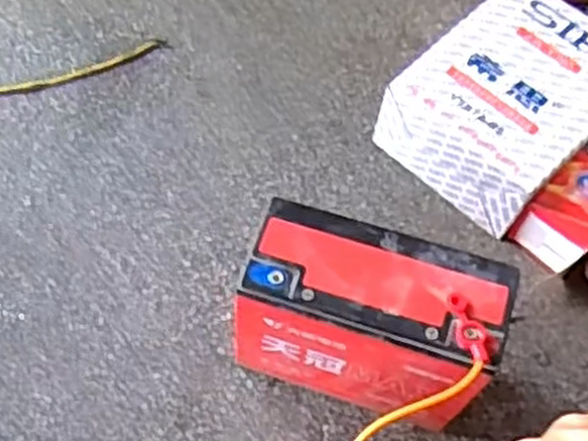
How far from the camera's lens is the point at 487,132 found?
0.69 meters

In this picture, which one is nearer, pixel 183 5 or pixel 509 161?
pixel 509 161

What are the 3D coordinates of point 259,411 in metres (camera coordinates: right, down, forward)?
(-0.029, 0.163, 0.652)

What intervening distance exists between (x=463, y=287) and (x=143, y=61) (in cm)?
44.7

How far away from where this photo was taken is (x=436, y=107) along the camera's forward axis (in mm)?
699

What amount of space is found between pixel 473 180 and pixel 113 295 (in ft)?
1.11

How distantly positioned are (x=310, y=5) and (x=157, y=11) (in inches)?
6.50

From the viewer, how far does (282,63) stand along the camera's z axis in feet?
2.70

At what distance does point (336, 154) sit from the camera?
776 mm

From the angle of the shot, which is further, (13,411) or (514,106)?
(514,106)

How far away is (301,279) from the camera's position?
52.6 centimetres

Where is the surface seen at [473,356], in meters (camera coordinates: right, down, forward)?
(0.114, 0.087, 0.503)

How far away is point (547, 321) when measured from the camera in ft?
2.32

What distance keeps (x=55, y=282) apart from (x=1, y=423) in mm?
136

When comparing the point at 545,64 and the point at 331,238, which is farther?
the point at 545,64

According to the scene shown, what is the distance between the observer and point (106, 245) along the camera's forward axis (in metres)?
0.71

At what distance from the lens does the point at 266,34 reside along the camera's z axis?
83.8 cm

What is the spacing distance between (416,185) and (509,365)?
192 millimetres

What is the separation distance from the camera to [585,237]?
682mm

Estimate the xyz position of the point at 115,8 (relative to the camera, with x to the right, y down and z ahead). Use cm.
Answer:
(-19.6, -23.1, 84.6)

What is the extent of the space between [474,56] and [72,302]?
0.42m

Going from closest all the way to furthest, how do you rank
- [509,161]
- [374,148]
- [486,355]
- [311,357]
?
[486,355] < [311,357] < [509,161] < [374,148]

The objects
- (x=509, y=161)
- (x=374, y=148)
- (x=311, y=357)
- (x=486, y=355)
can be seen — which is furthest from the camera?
(x=374, y=148)
